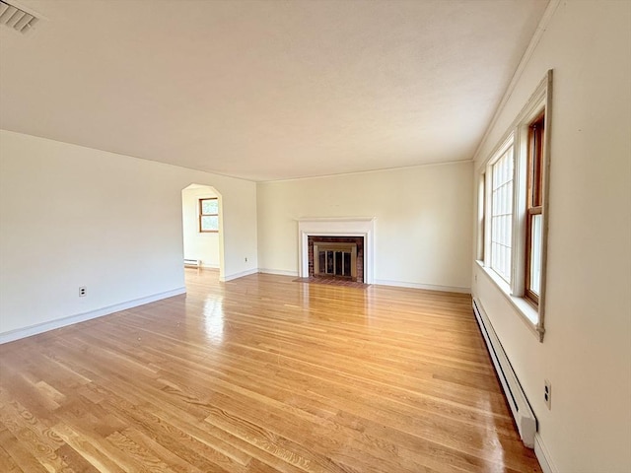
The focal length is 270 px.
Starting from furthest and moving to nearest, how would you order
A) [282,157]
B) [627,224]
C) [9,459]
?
[282,157] > [9,459] > [627,224]

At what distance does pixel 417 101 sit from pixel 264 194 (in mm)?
5058

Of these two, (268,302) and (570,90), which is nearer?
(570,90)

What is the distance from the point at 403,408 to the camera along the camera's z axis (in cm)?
192

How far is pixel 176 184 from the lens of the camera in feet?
16.3

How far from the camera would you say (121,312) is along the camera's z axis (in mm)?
4070

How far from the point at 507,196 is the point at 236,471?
3.16 meters

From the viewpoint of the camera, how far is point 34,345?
3.01 metres

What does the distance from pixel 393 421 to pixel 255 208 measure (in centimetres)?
597

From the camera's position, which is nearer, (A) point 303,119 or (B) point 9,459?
(B) point 9,459

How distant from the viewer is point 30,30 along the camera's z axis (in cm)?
148

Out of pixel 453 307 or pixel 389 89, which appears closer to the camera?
pixel 389 89

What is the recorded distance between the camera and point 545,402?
146 cm

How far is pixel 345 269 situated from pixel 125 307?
4.04 meters

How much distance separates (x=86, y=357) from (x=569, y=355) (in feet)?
12.5

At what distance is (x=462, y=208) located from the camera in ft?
15.9

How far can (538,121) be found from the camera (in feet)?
6.18

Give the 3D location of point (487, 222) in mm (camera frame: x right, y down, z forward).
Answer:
(2336, -194, 3711)

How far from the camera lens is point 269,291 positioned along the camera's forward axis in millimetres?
5203

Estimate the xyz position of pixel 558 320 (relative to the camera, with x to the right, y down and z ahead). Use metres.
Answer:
(1.17, 0.41, 1.32)

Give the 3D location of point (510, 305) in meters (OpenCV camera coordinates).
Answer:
(1.52, 0.54, 2.13)

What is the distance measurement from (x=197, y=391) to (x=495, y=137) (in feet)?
12.2

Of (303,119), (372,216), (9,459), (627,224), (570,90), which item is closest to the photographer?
(627,224)
